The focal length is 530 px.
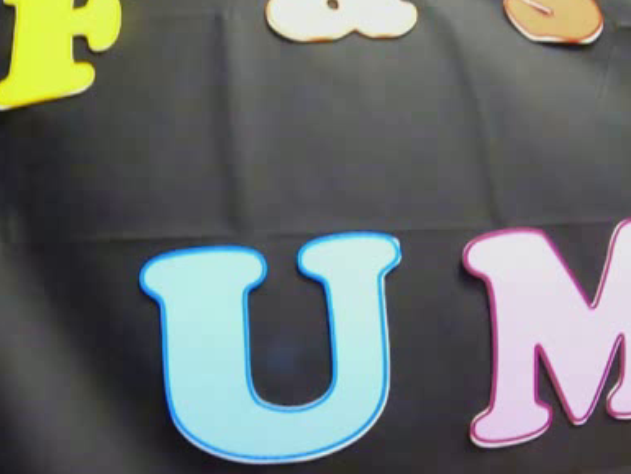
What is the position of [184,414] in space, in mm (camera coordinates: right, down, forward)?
(-154, 251, 605)

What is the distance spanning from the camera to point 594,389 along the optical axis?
1.995 ft

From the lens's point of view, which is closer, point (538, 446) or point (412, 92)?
point (538, 446)

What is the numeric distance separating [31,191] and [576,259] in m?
0.80

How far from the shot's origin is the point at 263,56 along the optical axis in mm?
757

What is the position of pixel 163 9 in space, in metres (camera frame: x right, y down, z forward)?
(-0.233, -0.449, 0.798)

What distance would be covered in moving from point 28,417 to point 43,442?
0.145 ft

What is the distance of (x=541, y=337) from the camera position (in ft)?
2.08

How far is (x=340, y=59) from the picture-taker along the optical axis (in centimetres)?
75.9

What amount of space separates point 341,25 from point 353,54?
2.27 inches

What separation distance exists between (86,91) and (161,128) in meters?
0.16

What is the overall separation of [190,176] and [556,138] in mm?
527

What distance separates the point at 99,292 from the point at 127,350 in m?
0.10

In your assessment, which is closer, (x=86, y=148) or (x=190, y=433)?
(x=190, y=433)

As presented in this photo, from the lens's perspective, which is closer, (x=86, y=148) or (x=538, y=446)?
(x=538, y=446)

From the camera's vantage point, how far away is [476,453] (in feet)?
1.93

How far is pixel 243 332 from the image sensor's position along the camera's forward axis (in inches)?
25.19

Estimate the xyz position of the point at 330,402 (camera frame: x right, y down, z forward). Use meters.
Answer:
(0.026, 0.224, 0.610)

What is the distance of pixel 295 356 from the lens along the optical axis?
2.066 ft

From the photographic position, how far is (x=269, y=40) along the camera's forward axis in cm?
76.6

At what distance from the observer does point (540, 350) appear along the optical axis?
630 millimetres
